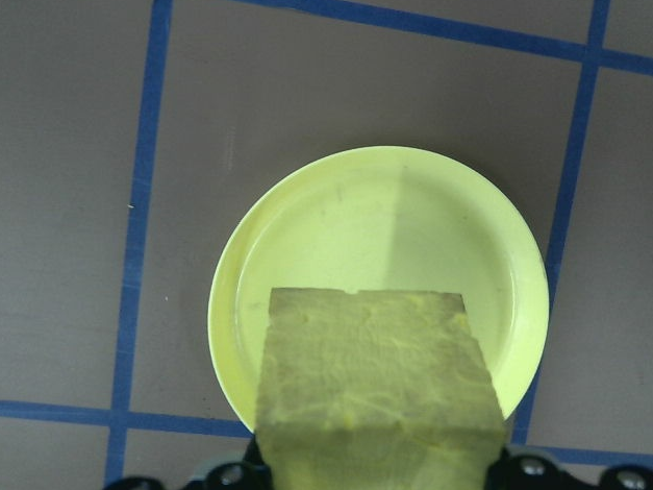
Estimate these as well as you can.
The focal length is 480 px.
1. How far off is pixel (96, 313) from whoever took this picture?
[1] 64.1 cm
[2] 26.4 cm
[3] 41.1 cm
[2] 26.4 cm
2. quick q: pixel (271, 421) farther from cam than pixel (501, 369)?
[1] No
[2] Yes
[1] No
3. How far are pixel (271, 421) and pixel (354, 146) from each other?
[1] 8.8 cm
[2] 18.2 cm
[2] 18.2 cm
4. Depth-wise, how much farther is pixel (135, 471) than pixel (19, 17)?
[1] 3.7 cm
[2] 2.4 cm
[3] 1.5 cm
[1] 3.7 cm
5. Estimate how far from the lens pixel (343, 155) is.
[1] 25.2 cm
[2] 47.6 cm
[1] 25.2 cm
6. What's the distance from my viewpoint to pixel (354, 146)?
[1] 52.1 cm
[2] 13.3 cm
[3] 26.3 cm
[3] 26.3 cm
